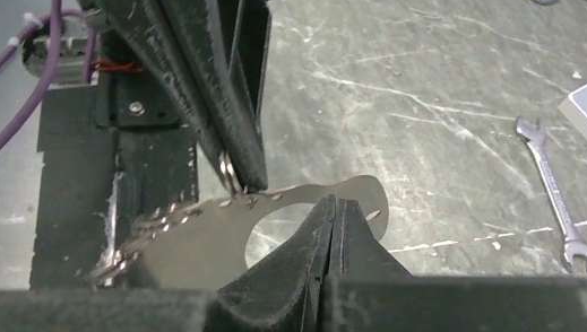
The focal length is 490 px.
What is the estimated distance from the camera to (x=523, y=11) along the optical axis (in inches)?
22.88

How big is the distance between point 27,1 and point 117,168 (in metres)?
0.22

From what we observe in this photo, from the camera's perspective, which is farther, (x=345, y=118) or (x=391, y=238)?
(x=345, y=118)

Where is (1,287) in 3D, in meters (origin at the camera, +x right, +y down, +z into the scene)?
(-0.207, 0.087, 0.383)

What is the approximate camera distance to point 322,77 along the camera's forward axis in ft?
1.66

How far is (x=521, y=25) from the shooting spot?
570 mm

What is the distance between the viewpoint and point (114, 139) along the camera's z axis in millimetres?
448

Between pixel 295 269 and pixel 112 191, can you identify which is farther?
pixel 112 191

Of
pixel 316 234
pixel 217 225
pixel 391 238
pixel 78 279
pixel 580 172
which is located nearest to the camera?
pixel 316 234

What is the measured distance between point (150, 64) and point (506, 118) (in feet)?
1.44

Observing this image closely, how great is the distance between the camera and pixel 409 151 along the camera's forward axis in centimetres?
46.8

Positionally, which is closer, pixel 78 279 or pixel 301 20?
pixel 78 279

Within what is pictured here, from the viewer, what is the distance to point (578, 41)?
0.57 metres

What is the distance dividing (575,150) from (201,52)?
46.6 cm

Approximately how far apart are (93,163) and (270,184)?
148 mm

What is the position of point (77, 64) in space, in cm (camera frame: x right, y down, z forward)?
(-19.7, -9.4, 47.9)

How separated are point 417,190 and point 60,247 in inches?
11.72

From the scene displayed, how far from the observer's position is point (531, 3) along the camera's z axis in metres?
0.59

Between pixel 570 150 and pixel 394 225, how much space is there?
0.721 feet

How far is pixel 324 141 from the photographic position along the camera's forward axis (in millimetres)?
466

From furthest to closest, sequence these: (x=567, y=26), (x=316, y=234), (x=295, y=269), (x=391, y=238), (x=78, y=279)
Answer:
(x=567, y=26), (x=391, y=238), (x=78, y=279), (x=316, y=234), (x=295, y=269)

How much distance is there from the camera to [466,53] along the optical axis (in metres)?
0.54

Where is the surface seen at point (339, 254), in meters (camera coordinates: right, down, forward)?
(0.009, 0.018, 0.098)
